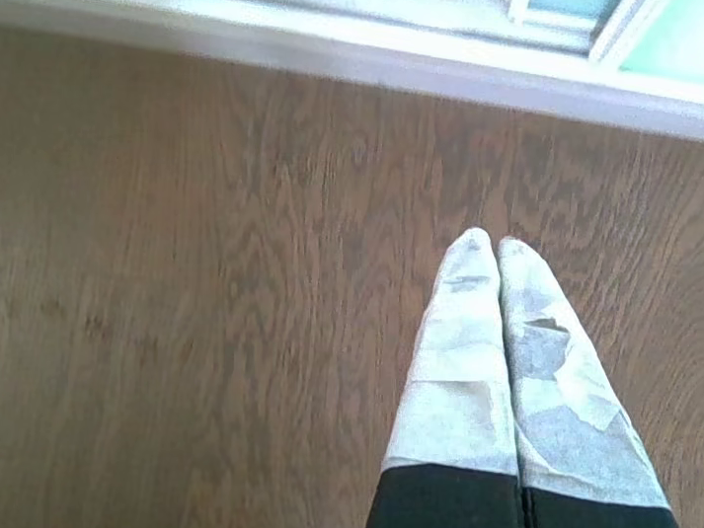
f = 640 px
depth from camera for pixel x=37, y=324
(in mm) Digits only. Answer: 605
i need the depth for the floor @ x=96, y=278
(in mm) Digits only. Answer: 605
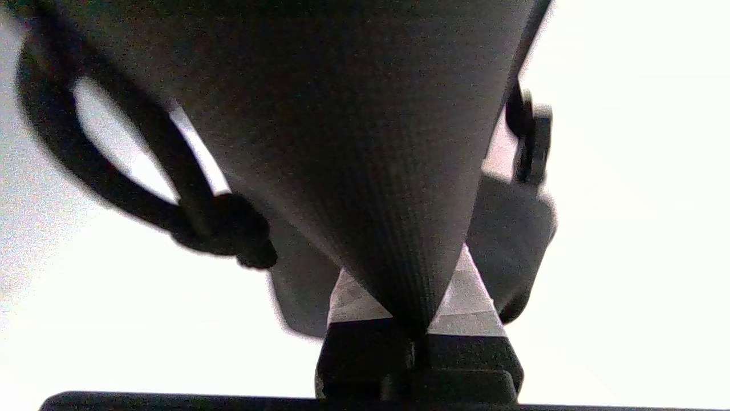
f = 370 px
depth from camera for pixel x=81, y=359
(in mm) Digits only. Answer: 203
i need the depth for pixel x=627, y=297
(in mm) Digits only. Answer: 251
